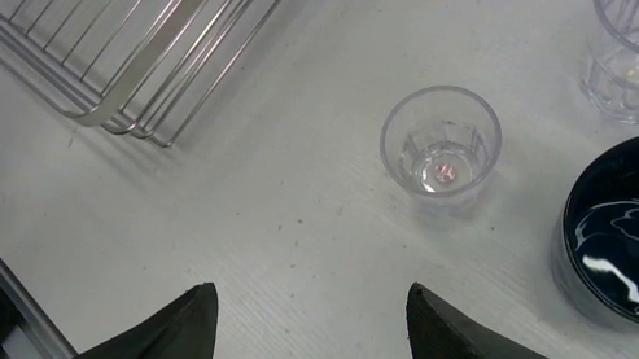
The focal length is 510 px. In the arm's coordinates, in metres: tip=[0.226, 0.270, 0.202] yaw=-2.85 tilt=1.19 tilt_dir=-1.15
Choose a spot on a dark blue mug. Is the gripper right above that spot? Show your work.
Dark blue mug: at (635, 244)
Going straight down, the gripper lands at: (404, 335)
Offset right in the image ≈ 0.134 m
Offset up in the image ≈ 0.046 m
Image right, in the arm's axes = (cos(yaw), sin(yaw)) = (cos(-2.85), sin(-2.85)) = (-0.958, -0.287)
Image up, in the arm's axes = (-sin(yaw), cos(yaw)) = (0.287, -0.958)
Move = offset right × image right + offset up × image up = 0.134 × (-0.958, -0.287) + 0.046 × (0.287, -0.958) = (-0.115, -0.083) m
New position = tip + move = (0.226, 0.270) + (-0.115, -0.083) = (0.111, 0.187) m
Length of the move = √((-0.115)² + (-0.083)²) = 0.142 m
Lined up (within 0.02 m)? 0.142 ≥ 0.02, so no
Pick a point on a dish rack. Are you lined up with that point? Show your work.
Dish rack: at (123, 11)
Going straight down, the gripper lands at: (404, 335)
Offset right in the image ≈ -0.235 m
Offset up in the image ≈ 0.293 m
Image right, in the arm's axes = (cos(yaw), sin(yaw)) = (cos(-2.85), sin(-2.85)) = (-0.958, -0.287)
Image up, in the arm's axes = (-sin(yaw), cos(yaw)) = (0.287, -0.958)
Move = offset right × image right + offset up × image up = -0.235 × (-0.958, -0.287) + 0.293 × (0.287, -0.958) = (0.309, -0.213) m
New position = tip + move = (0.226, 0.270) + (0.309, -0.213) = (0.535, 0.057) m
Length of the move = √(0.309² + (-0.213)²) = 0.375 m
Lined up (within 0.02 m)? 0.375 ≥ 0.02, so no
